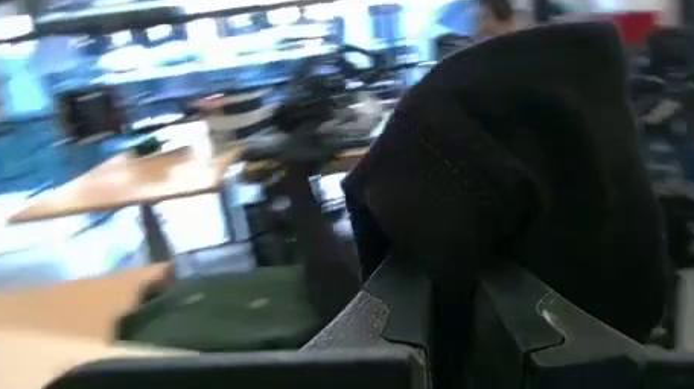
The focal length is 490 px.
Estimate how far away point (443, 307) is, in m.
0.087
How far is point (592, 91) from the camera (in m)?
0.105
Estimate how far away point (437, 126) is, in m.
0.098
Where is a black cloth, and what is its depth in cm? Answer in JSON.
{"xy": [501, 177], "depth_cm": 9.3}
